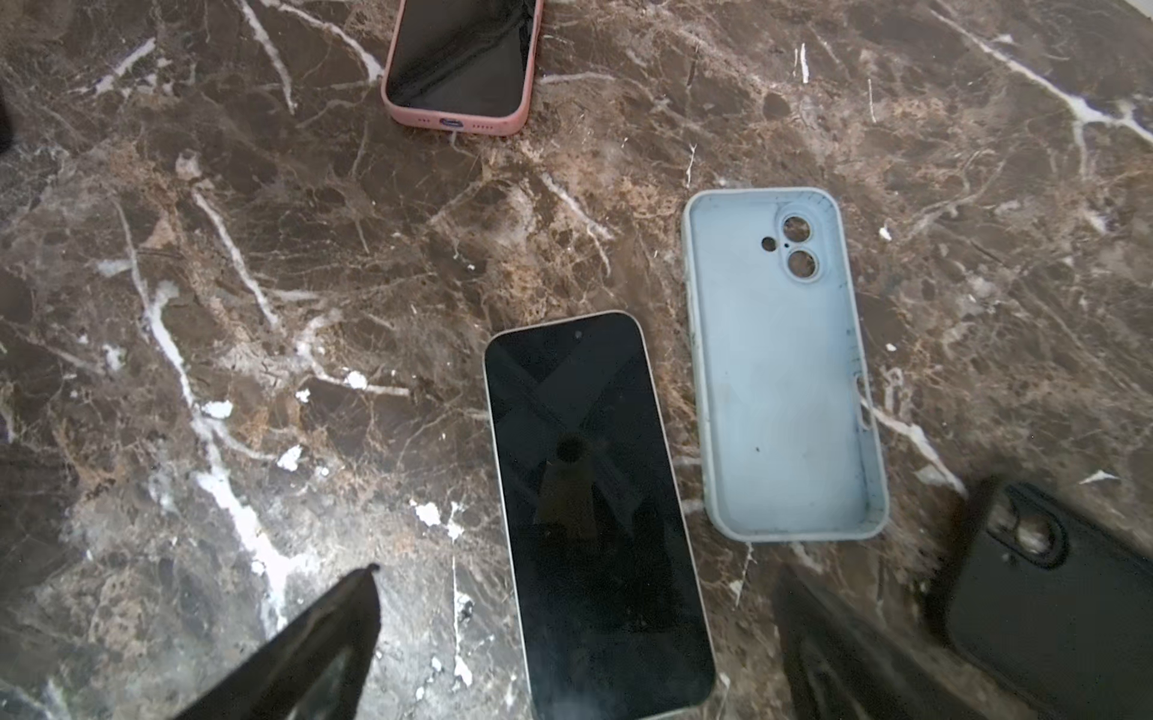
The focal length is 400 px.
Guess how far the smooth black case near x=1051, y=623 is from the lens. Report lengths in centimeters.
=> ~16.1 cm
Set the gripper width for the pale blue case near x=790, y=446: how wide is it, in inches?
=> ~3.0 in
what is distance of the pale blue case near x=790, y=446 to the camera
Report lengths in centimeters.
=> ~17.8 cm
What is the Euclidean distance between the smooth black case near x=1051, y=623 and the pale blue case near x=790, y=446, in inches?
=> ~4.6 in
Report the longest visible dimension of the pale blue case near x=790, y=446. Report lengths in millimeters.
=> ~153 mm
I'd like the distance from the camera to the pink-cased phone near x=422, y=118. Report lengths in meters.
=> ~0.203 m
